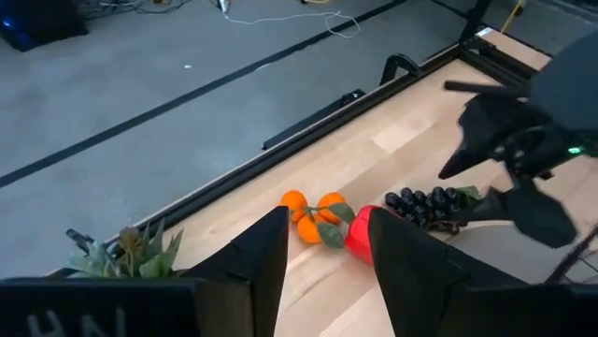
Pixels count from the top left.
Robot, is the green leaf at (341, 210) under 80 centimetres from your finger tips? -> yep
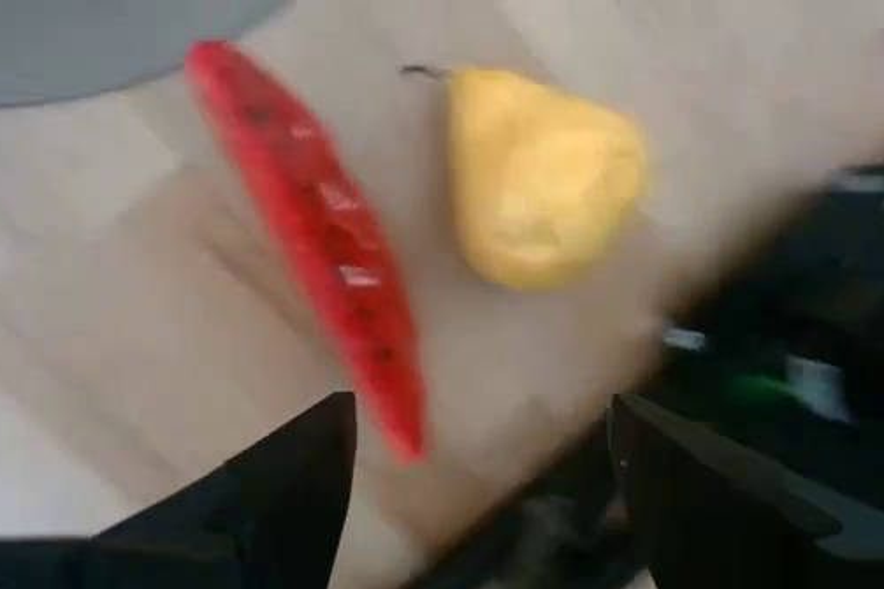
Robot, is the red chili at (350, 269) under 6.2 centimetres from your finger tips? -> nope
